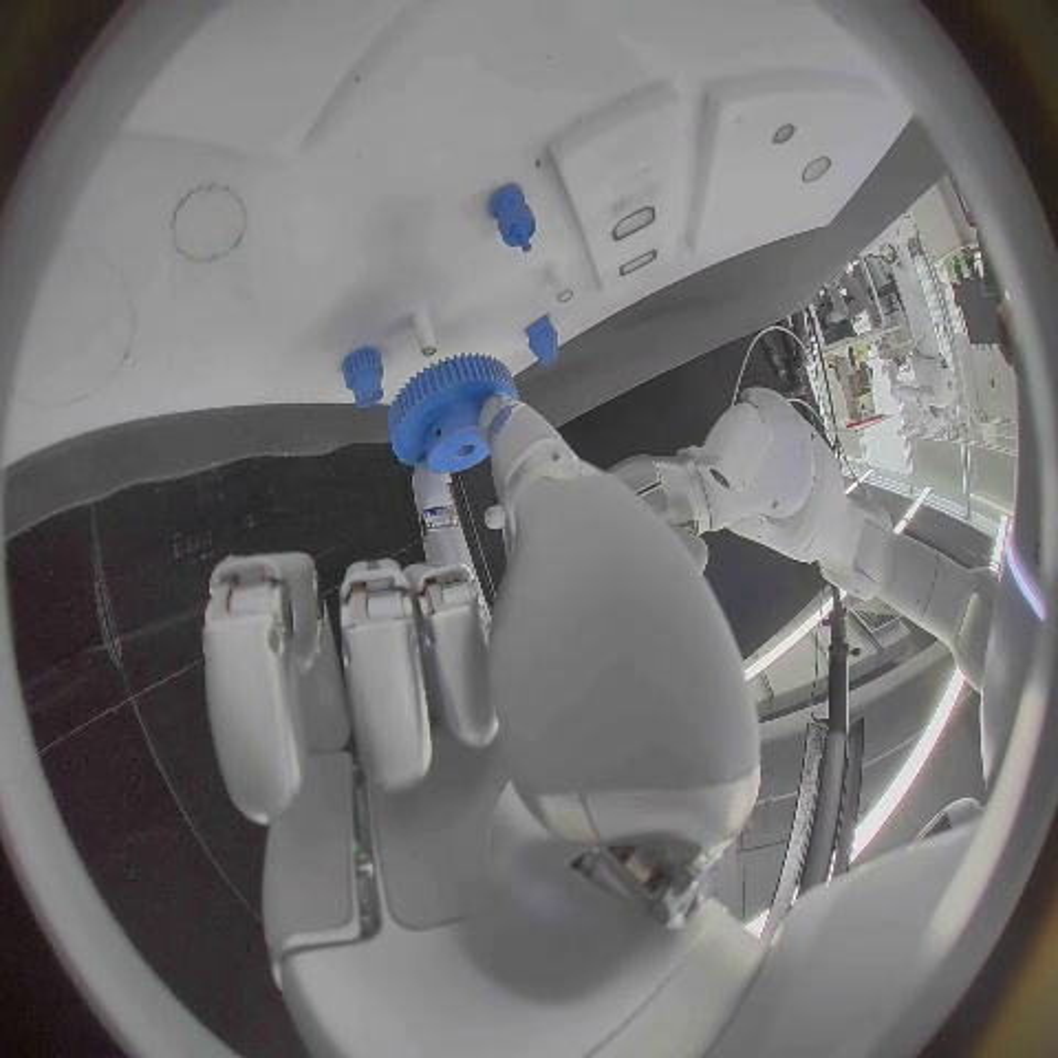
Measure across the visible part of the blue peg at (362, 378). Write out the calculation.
Actual size ≈ 2.6 cm
Edge pixels: (362, 347), (362, 406)
Apparent size = 406 − 347 = 59 px
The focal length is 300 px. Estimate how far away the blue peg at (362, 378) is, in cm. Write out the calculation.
Distance = focal length × actual size ÷ apparent size = 300 × 2.6 ÷ 59 = 13.2 cm
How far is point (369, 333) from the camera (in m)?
0.13
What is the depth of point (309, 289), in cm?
8.3
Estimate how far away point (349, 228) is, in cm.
7.1
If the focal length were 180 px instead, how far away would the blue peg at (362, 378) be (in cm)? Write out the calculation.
Distance = focal length × actual size ÷ apparent size = 180 × 2.6 ÷ 59 = 7.9 cm
